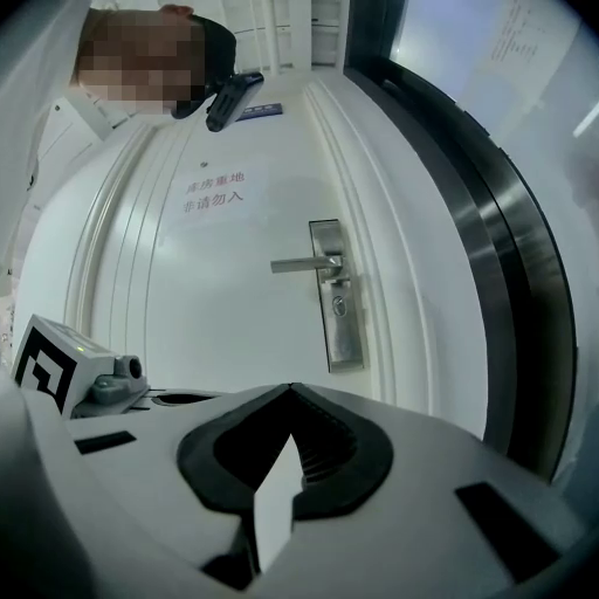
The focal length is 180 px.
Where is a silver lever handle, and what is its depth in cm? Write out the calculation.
Position in the image: (307, 266)
Edge pixels: (270, 265), (339, 262)
Size in pixels = sqrt((339 - 270)**2 + (265 - 262)**2) = 69 px
Actual size ~ 12.2 cm
Distance = focal length * actual size / size in pixels = 180 * 12.2 / 69 = 31.8 cm
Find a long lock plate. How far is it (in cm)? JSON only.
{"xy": [338, 317], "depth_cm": 33.9}
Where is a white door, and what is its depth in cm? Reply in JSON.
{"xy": [220, 294], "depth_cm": 37.1}
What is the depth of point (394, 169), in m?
0.362
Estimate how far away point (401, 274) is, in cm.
30.7
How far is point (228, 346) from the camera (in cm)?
34.6
